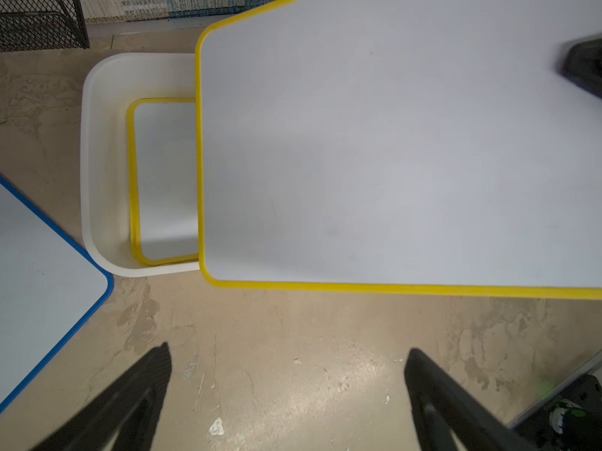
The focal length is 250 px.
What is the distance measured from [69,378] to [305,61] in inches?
14.71

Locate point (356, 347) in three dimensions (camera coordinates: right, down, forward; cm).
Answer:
(7.5, 15.8, 35.9)

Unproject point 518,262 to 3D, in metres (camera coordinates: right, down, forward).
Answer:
(0.111, 0.018, 0.135)

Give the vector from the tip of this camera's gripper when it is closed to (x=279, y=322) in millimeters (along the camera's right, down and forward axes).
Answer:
(-25, 72, 241)

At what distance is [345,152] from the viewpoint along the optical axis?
154 millimetres

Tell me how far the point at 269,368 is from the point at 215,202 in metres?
0.24

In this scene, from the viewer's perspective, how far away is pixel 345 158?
0.15 m

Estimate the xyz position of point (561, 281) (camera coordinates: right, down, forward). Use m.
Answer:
(0.128, 0.026, 0.132)

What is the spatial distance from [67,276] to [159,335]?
0.404 feet

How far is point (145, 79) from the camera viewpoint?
336 mm

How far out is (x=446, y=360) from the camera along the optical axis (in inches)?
15.43

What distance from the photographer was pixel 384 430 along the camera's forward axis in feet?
1.14

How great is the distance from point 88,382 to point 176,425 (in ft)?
0.35

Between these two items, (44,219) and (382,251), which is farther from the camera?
(44,219)

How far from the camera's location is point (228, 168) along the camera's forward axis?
171 millimetres

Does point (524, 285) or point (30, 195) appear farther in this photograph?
point (30, 195)

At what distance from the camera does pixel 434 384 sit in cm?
8.0

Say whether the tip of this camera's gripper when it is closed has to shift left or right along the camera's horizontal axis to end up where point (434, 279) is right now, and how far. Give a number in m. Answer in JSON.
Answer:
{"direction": "right", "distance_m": 0.078}

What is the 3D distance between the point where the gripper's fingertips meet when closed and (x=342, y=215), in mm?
85

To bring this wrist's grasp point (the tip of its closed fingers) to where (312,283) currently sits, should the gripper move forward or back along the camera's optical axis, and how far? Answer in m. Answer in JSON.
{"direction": "forward", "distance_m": 0.065}

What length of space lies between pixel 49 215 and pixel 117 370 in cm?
19.1

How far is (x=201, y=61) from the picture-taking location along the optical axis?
173 mm

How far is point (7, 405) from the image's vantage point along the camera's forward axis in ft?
0.81

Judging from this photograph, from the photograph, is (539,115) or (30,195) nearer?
(539,115)

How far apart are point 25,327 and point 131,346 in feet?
0.36
